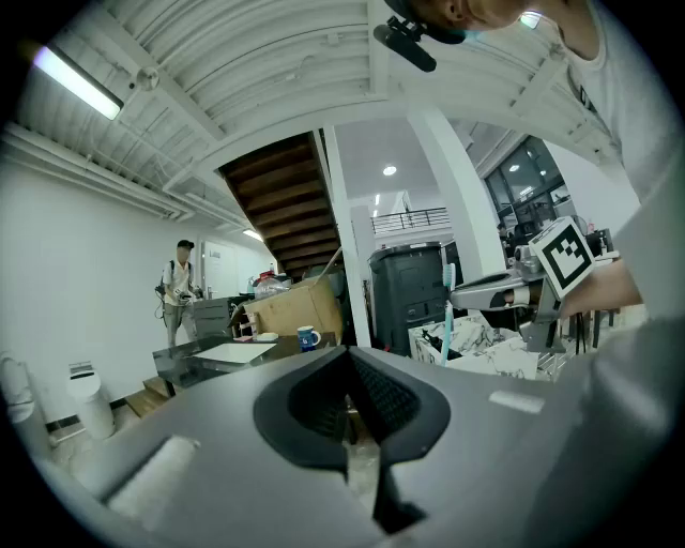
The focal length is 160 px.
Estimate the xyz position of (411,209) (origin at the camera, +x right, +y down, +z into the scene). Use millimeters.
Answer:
(2790, -2544, 6207)

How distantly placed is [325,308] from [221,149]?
1.854m

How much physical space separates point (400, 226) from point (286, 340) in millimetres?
6659

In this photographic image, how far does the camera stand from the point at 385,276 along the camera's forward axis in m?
1.171

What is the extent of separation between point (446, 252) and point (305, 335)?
1.360m

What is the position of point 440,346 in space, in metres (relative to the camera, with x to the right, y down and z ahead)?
(0.433, 0.344, 0.628)

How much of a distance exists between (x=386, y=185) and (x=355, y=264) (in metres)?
5.929

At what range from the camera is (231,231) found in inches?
115.18

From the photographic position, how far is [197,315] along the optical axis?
3.797 feet

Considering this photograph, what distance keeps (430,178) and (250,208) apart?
6.562 metres

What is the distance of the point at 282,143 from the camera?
4.982ft

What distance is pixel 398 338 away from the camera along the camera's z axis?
1.066 m

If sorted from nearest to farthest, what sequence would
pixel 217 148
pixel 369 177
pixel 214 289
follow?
1. pixel 217 148
2. pixel 214 289
3. pixel 369 177

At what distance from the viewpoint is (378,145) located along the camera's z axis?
406.8 cm

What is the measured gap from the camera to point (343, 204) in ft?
3.855

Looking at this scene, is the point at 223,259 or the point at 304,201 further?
the point at 223,259

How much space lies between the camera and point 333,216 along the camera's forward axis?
2.232 meters

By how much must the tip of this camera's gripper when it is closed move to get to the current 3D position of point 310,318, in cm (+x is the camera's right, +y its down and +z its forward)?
(-20.0, 22.4, 78.7)

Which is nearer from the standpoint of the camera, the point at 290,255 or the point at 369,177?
the point at 290,255

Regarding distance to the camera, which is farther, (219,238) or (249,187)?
(219,238)

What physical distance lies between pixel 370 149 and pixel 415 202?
121.32 inches

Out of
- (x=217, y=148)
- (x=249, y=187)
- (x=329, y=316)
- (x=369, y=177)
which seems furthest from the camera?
(x=369, y=177)

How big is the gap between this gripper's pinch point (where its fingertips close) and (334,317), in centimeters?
100.8

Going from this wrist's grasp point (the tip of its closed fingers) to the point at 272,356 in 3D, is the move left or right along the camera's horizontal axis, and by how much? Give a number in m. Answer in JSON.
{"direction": "left", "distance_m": 0.317}

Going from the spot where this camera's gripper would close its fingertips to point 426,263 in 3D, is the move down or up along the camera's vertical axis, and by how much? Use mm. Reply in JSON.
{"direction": "up", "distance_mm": 101}

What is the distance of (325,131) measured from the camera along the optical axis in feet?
4.158

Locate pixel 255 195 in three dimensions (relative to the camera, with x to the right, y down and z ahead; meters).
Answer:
(-1.230, -1.038, 1.954)
